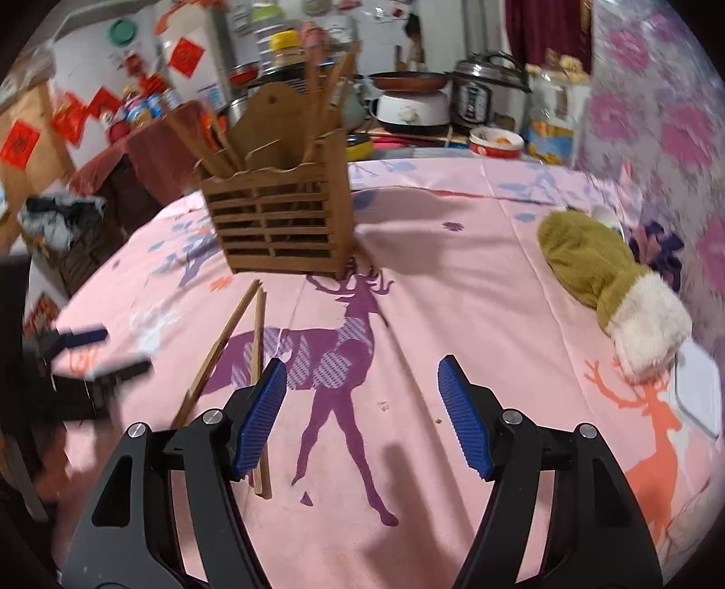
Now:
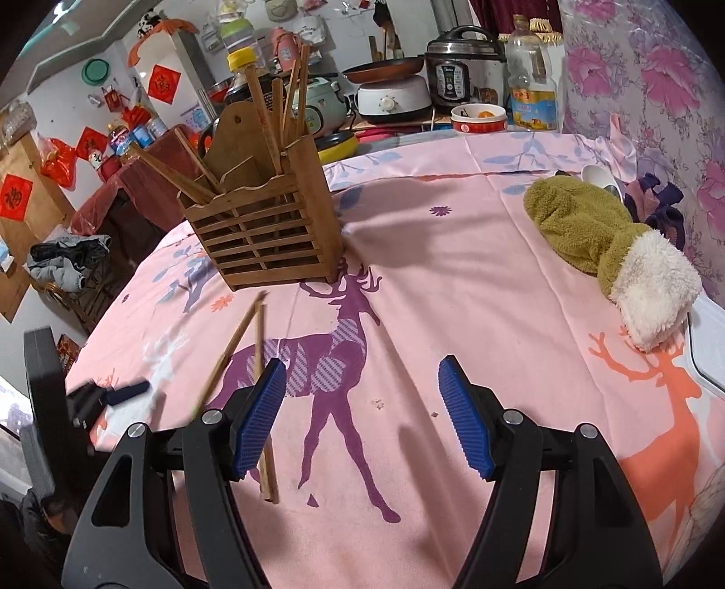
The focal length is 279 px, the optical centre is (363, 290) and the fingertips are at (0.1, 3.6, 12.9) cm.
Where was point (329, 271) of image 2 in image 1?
[338, 268]
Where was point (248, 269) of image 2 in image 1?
[254, 253]
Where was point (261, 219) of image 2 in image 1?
[280, 203]
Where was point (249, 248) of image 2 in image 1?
[261, 232]
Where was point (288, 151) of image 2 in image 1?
[324, 140]
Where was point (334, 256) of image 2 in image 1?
[345, 253]
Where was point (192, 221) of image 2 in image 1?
[207, 194]
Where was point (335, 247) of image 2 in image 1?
[347, 245]
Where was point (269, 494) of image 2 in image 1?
[261, 488]
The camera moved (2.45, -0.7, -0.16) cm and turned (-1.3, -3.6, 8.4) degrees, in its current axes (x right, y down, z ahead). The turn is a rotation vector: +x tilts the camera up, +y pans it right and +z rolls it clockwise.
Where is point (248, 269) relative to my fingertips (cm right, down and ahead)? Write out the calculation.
Same point in image 1: (254, 253)
Lens distortion: too large to triangulate
Estimated depth ~ 29.5 cm
Right of the camera ~ -12.9 cm
Down from the camera ~ -2.3 cm
Offset = (right, down, depth) - fingertips = (-12.9, -2.3, 29.5) - (0.1, 3.6, 12.9) = (-13.0, -5.9, 16.6) cm
Between the fingers? no
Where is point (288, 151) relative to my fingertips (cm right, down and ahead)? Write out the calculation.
Same point in image 1: (324, 140)
Lens distortion: too large to triangulate
Estimated depth ~ 20.0 cm
Right of the camera ~ -6.0 cm
Down from the camera ~ -11.2 cm
Offset = (right, down, depth) - fingertips = (-6.0, -11.2, 20.0) - (0.1, 3.6, 12.9) = (-6.1, -14.8, 7.1) cm
Between the fingers? no
